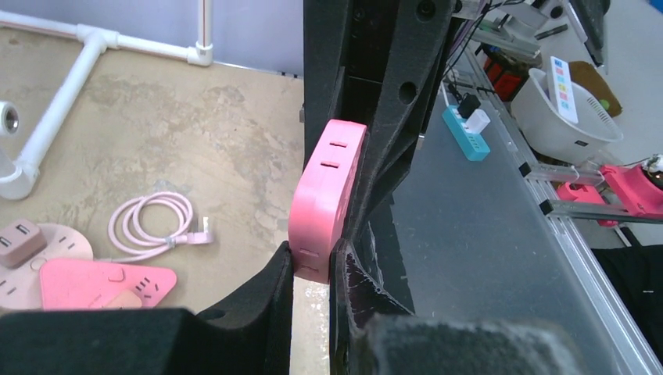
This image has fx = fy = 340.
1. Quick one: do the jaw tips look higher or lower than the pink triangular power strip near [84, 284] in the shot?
higher
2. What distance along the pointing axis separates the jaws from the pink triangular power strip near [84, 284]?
8.6 centimetres
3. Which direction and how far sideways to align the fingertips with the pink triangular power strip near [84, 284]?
26.9 centimetres to the left
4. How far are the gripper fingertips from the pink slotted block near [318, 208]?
3.6 centimetres
